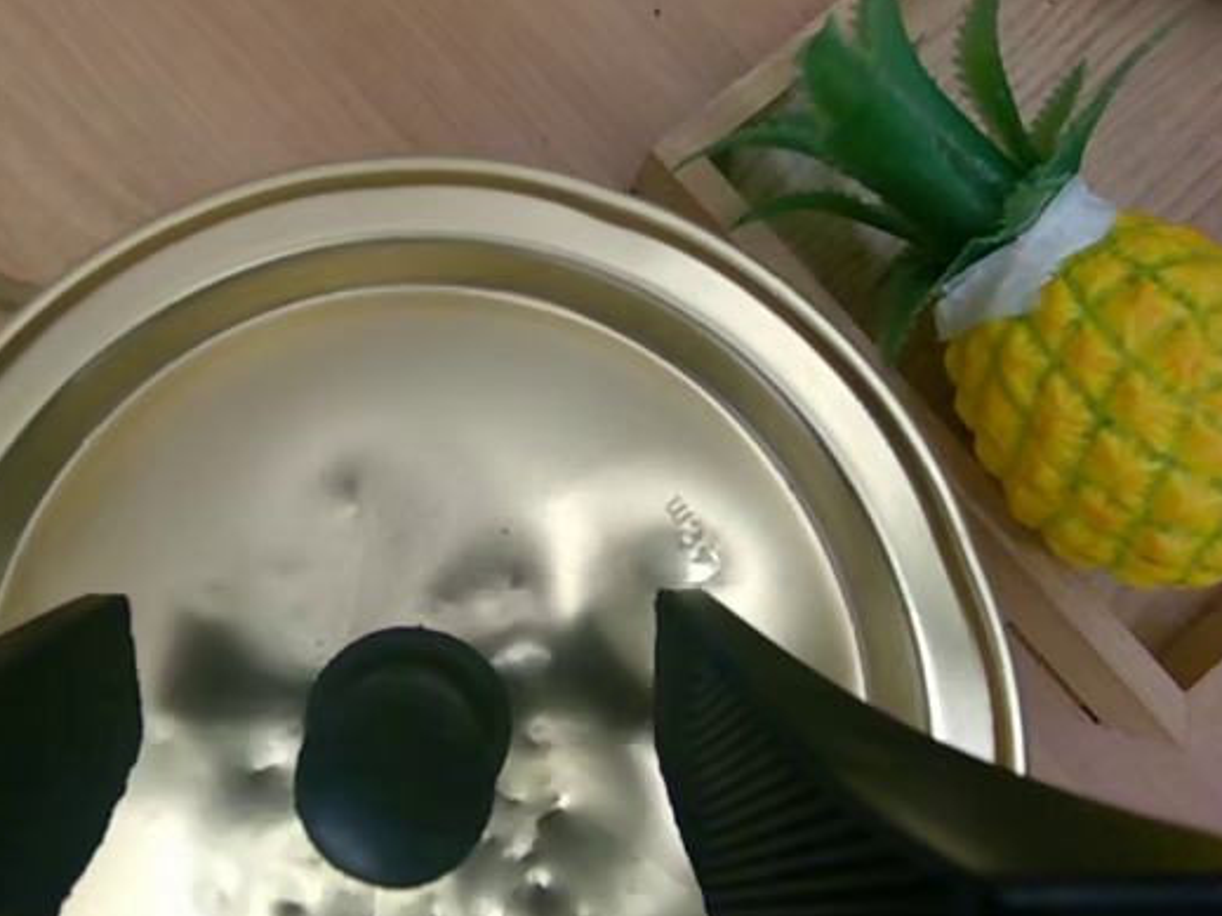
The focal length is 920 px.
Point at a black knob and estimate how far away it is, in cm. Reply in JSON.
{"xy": [406, 757], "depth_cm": 10.3}
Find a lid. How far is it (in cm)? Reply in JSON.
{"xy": [429, 479], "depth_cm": 13.6}
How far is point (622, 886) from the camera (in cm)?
12.7
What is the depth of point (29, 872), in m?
0.09
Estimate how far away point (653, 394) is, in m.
0.14
